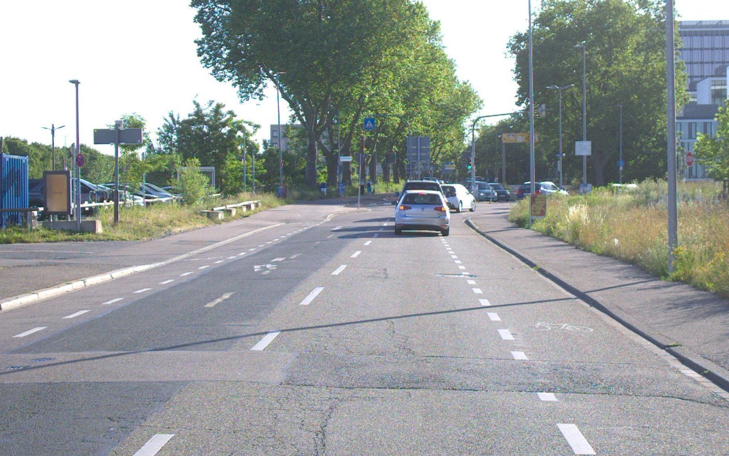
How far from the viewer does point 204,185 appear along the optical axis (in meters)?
64.9

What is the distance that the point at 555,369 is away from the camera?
11.2 meters

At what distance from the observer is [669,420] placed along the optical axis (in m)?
8.99

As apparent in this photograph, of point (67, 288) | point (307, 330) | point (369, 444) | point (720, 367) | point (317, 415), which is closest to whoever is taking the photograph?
point (369, 444)

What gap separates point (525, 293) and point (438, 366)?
7.52 meters

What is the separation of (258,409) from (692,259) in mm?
13259

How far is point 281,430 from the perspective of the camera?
326 inches

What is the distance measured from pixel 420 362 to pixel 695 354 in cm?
274

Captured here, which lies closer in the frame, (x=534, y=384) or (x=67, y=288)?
(x=534, y=384)

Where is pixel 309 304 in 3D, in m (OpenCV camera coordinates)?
(-0.65, 0.90, 16.07)

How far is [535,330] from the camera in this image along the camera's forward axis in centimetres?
1420

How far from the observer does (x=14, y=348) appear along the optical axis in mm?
12535

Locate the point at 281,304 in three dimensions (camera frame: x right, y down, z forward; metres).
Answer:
(-0.98, 0.90, 16.05)

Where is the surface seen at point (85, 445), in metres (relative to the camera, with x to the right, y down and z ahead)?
(-1.61, 1.25, 7.86)

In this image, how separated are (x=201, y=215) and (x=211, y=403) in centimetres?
4000

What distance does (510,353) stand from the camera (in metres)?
12.3

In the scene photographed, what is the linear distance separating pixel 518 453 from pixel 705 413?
7.14ft

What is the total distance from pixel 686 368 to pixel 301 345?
137 inches

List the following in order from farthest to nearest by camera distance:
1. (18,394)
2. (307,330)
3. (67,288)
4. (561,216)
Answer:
1. (561,216)
2. (67,288)
3. (307,330)
4. (18,394)

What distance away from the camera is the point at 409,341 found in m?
13.0

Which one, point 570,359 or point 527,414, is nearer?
point 527,414

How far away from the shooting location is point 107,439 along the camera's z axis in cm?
802

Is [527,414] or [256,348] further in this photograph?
[256,348]
